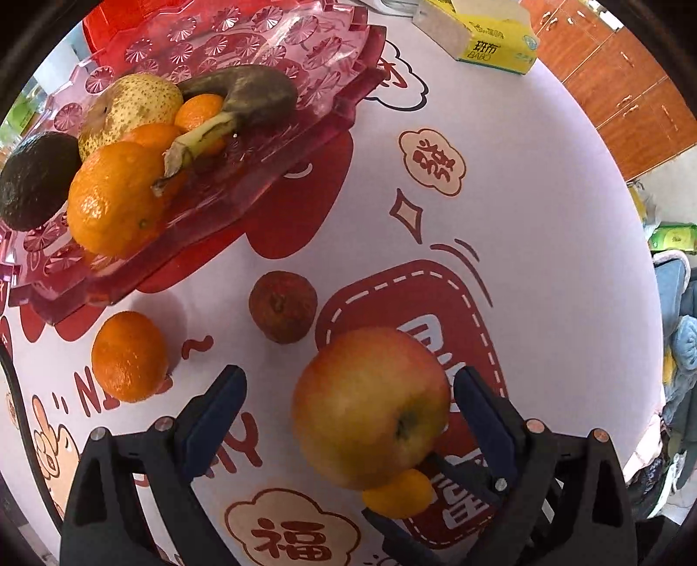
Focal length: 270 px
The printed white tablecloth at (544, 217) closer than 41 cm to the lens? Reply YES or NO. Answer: YES.
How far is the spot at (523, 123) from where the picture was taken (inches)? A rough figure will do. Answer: 7
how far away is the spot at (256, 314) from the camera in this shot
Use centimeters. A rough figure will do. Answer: 11
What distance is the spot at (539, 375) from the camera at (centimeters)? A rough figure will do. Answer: 15
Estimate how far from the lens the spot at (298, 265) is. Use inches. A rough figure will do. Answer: 5
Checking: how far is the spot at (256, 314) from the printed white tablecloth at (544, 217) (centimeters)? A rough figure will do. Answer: 22
